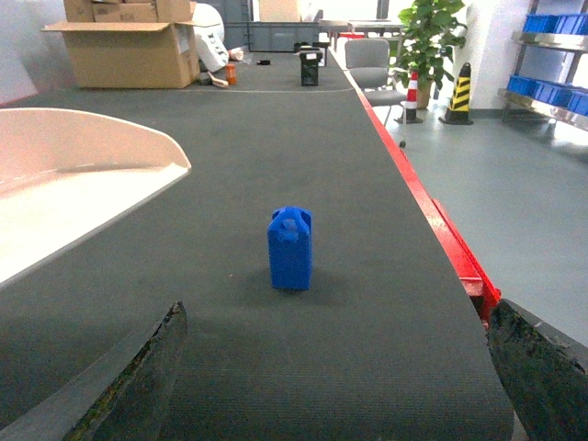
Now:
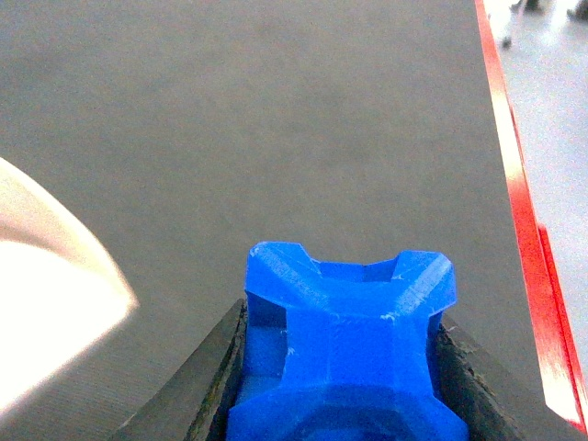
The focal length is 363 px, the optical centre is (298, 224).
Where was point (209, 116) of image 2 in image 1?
hidden
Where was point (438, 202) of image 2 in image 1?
[342, 191]
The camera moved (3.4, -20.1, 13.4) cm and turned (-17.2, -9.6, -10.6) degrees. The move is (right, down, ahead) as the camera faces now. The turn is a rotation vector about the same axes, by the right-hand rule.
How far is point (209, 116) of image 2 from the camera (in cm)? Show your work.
Same point in image 1: hidden, so can't triangulate
Depth ≈ 59.2 cm
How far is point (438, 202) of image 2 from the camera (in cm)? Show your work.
Same point in image 1: (342, 191)
Lens distortion: small
Corrected for the turn = (342, 191) rotated by (17.2, 9.6, 10.6) degrees = (428, 87)
Parallax in y = 87 - 202 = -115 px
Pixels from centre = 87 - 224 = -137 px
Depth = (focal length · move down - pixels from centre · move ahead) / parallax = (363 · (-20.1) - (-137) · 13.4) / (-115) = (-7296.3 - (-1835.8)) / (-115) = -5460.5 / (-115) = 47.5 cm
